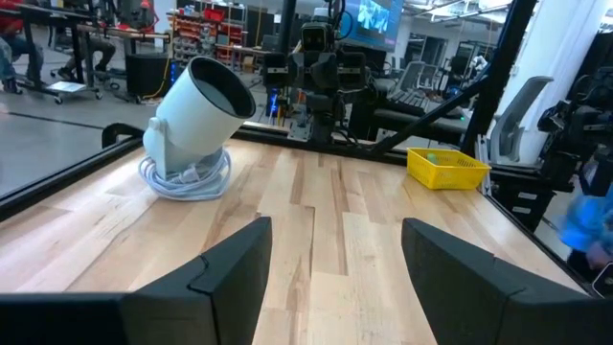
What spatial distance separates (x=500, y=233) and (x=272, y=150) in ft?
1.116

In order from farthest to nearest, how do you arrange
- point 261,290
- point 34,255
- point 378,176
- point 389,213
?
1. point 378,176
2. point 389,213
3. point 34,255
4. point 261,290

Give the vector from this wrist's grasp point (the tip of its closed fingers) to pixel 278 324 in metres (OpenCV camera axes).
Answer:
(-0.034, 0.098, 0.133)

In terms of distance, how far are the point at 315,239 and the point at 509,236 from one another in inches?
10.25

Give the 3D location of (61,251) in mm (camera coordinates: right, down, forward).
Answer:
(-215, 66, 267)

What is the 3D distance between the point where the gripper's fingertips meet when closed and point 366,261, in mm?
226

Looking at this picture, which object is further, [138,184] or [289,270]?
[138,184]

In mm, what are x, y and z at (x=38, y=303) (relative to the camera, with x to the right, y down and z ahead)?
(-31, 15, 36)

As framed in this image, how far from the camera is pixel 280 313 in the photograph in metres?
0.251

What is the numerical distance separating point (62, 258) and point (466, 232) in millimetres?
429

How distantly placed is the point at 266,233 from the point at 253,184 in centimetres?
31.4

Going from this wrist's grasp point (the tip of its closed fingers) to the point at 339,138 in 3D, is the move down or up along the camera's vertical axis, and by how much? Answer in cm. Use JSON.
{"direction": "up", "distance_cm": 8.8}

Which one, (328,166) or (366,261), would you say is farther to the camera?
(328,166)

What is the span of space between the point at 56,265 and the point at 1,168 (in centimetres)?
203.8

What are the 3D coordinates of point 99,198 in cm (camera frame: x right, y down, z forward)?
(-22.8, 2.5, 33.3)

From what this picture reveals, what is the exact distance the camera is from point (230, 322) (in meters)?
0.068

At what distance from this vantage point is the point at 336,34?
0.532m

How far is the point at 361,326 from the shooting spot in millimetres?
252

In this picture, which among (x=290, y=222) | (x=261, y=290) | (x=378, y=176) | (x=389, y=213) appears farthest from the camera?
(x=378, y=176)

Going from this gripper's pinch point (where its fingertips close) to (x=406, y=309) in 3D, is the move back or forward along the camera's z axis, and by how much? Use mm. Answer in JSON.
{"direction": "forward", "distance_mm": 165}

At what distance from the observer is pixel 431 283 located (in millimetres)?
85

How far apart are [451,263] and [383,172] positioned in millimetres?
426

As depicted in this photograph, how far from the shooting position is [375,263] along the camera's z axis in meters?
0.319

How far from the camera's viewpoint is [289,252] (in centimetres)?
31.1

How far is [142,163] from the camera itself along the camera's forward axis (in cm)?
38.9

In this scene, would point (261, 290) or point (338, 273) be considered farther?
point (338, 273)

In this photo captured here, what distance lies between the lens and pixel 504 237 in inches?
15.58
